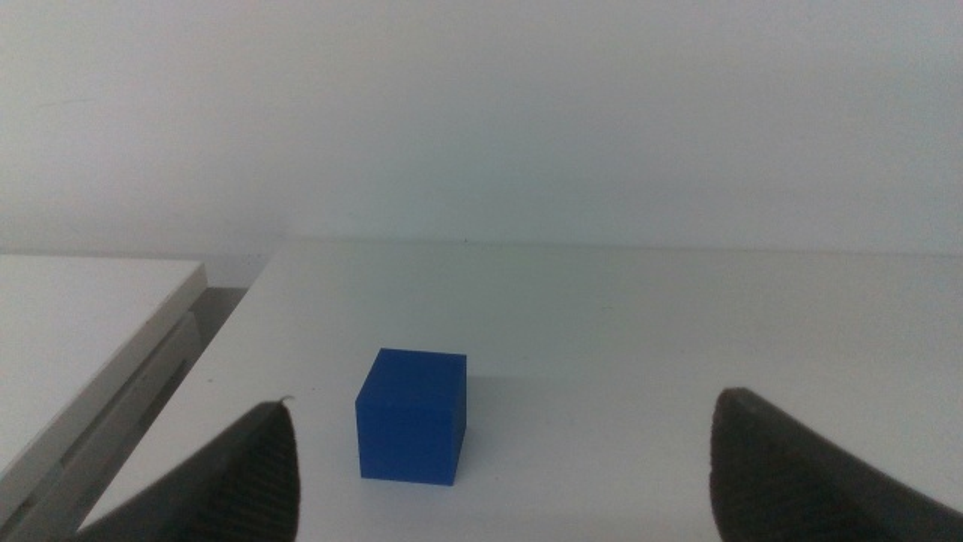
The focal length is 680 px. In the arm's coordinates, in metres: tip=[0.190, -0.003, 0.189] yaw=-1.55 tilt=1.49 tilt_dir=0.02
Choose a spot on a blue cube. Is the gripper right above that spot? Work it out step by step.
Blue cube: at (410, 404)
Spot straight below the gripper: below the picture
Error right in the picture ≈ -0.035 m
Error up in the picture ≈ 0.182 m
Picture right, in the arm's axes = (cos(yaw), sin(yaw)) = (cos(-1.55), sin(-1.55)) = (0.021, -1.000)
Picture up, in the arm's axes = (-sin(yaw), cos(yaw)) = (1.000, 0.021)
Move = error right × picture right + error up × picture up = -0.035 × (0.021, -1.000) + 0.182 × (1.000, 0.021) = (0.181, 0.039) m
Target = tip + move = (0.190, -0.003) + (0.181, 0.039) = (0.371, 0.036) m
Distance to move = √(0.181² + 0.039²) = 0.185 m
Lined up (within 0.02 m)? 0.185 ≥ 0.02, so no
